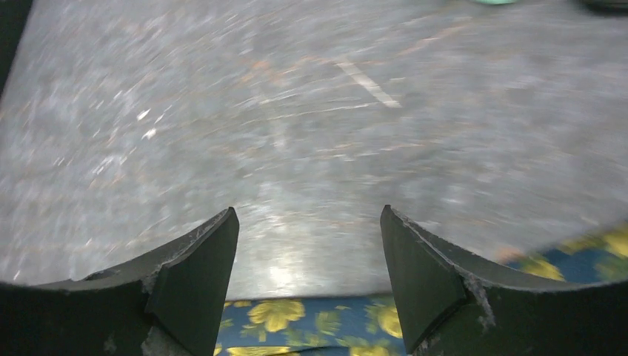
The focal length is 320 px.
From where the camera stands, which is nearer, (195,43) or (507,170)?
(507,170)

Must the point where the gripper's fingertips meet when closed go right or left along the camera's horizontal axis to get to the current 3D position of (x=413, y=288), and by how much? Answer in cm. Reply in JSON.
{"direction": "right", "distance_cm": 3.4}

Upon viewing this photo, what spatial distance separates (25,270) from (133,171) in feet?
0.562

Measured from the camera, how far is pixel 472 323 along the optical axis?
0.065 metres

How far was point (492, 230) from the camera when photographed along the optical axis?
8.73 inches

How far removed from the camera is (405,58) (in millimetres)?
259

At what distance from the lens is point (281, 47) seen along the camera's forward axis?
0.967 feet

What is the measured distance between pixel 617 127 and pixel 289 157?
0.231 metres

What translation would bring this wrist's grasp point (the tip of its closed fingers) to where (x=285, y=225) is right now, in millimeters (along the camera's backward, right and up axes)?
(-117, -21, -21)

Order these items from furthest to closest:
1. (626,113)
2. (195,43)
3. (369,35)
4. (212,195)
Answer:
(195,43)
(212,195)
(369,35)
(626,113)

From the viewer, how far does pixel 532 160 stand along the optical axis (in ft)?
0.726

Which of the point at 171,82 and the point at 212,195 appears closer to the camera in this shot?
the point at 212,195

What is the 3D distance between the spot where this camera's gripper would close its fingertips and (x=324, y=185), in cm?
11.4

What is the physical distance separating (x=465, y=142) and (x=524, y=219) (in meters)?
0.066

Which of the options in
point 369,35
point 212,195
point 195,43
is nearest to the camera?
point 369,35

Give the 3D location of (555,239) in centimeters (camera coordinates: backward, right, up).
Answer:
(-21.0, 16.1, -4.0)

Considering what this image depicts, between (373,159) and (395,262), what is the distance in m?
0.140

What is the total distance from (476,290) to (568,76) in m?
0.236

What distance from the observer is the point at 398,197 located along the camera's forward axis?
24.4cm

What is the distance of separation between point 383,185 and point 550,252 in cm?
11.8

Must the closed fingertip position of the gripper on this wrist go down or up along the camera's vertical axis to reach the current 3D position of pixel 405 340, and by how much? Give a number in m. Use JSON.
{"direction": "down", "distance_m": 0.040}

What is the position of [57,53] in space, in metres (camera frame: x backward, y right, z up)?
(-0.387, -0.311, 0.153)

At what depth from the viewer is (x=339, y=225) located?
254 millimetres

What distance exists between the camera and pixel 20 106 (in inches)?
15.41

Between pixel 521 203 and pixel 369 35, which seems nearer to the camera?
pixel 521 203

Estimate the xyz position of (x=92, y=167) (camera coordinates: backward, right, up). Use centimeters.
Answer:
(-34.1, -23.6, 1.3)

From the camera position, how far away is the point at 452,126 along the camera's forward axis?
0.789 feet
